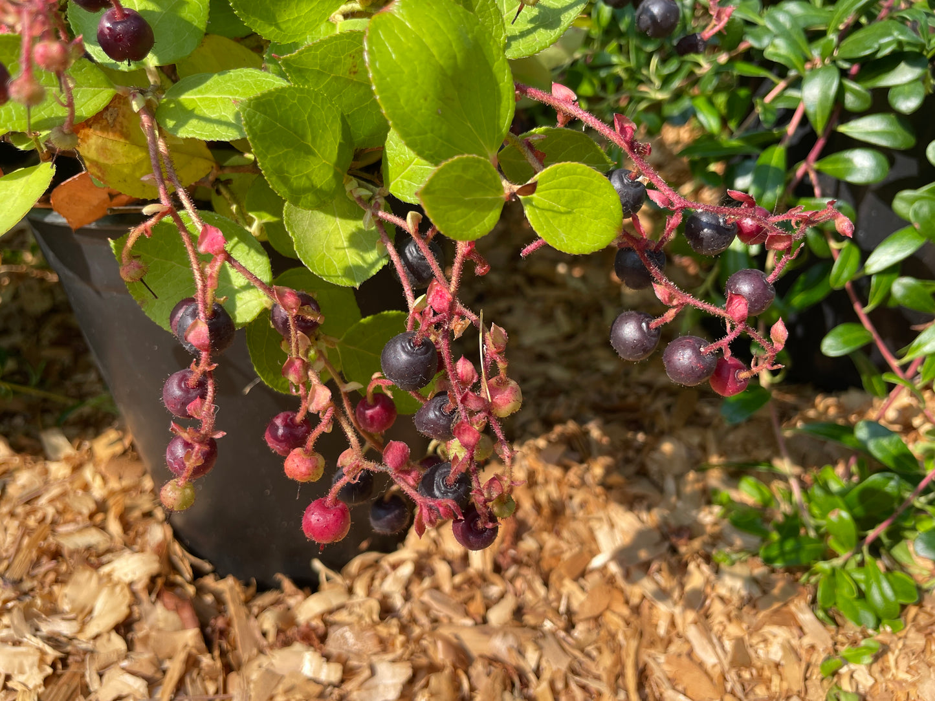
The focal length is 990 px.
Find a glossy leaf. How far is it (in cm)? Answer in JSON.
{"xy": [574, 209], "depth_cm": 14.0}
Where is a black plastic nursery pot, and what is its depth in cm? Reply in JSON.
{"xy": [244, 465], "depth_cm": 22.3}
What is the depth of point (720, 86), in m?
0.25
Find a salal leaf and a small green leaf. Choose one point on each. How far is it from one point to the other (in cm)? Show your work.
Salal leaf: at (178, 270), depth ≈ 17.2 cm
Small green leaf: at (299, 143), depth ≈ 15.1 cm
Difference in the image plane ≈ 3.0 cm
Depth difference = 17.2 - 15.1 = 2.1 cm
Total distance = √(difference in the image plane² + depth difference²) = √(3.0² + 2.1²) = 3.7 cm
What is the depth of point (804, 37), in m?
0.23
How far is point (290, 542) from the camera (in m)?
0.24
